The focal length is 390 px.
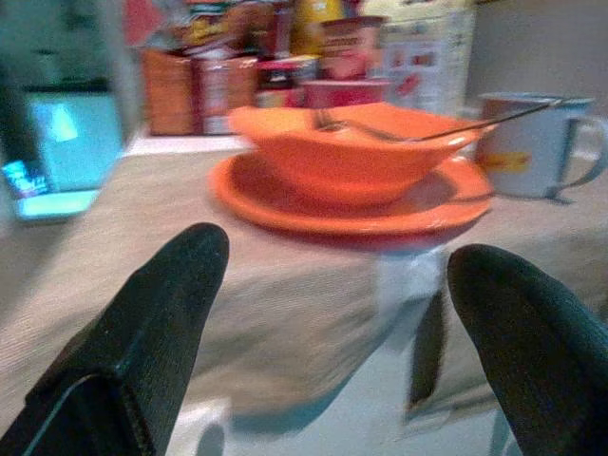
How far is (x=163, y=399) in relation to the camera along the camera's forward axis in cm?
6.8

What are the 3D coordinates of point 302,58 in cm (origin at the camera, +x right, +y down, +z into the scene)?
(-0.8, -25.7, 58.7)

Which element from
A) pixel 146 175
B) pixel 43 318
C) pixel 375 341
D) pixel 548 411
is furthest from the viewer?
pixel 146 175

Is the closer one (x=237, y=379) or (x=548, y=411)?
(x=548, y=411)

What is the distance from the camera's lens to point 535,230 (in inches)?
10.43

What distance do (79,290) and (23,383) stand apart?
0.152 ft

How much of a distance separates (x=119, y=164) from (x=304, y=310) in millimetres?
290

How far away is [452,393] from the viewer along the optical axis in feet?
0.989

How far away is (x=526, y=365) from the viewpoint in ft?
0.236

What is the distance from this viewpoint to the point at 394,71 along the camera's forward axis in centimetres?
58.2

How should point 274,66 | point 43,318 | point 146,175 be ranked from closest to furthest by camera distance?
point 43,318 < point 146,175 < point 274,66

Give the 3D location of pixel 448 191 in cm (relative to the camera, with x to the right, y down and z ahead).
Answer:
(11.2, -2.8, 30.7)

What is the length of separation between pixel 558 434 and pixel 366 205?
22.0 cm

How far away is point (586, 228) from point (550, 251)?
0.034 meters

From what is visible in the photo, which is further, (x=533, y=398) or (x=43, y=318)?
(x=43, y=318)

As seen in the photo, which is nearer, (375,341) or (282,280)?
(282,280)

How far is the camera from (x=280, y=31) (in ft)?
1.843

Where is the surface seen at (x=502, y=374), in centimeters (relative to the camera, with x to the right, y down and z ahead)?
(4.0, 3.1, 8.0)

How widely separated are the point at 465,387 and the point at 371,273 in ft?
0.492

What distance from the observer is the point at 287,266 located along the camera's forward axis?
0.212 m

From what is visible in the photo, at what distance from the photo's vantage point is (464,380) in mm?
290

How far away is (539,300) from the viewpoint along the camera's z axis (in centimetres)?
7.1

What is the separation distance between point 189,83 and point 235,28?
0.328 feet
